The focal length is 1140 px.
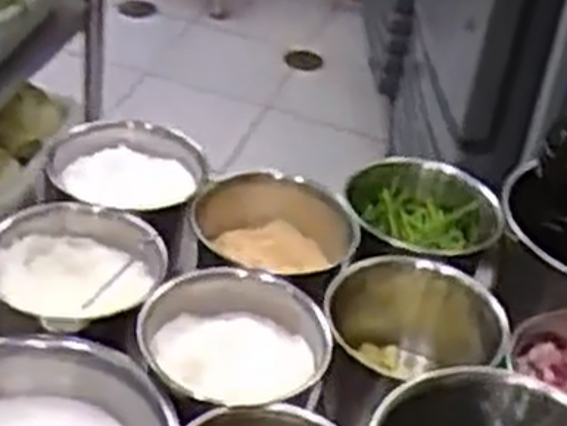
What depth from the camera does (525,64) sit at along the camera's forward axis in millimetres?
1569

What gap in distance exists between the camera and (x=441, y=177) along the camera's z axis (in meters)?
0.885

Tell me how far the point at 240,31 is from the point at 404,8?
1.983ft

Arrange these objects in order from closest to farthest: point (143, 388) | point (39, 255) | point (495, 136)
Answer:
point (143, 388), point (39, 255), point (495, 136)

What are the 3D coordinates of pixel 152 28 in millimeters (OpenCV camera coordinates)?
(-313, -440, 2713)

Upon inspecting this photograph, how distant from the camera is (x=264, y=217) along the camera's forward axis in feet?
2.889

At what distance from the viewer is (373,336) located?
854mm

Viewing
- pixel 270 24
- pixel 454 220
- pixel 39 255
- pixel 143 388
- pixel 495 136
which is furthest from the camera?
pixel 270 24

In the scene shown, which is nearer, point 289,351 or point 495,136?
point 289,351

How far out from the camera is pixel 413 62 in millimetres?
1848

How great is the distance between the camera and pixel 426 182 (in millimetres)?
890

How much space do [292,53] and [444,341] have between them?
1758 mm

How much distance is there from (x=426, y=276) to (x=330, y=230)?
9.8 centimetres

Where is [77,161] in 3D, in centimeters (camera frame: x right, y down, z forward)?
(-16.1, -4.0, 88.7)

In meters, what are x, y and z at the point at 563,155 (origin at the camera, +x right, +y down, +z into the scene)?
(0.201, -0.041, 0.820)

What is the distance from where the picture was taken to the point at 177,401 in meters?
0.697

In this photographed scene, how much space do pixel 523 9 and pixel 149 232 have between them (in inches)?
34.16

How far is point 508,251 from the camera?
0.924 m

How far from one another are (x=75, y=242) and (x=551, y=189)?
13.71 inches

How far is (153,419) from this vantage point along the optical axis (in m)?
0.731

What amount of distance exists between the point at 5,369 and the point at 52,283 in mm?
102

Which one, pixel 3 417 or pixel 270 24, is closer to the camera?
pixel 3 417

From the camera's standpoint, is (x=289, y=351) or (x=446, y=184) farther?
(x=446, y=184)
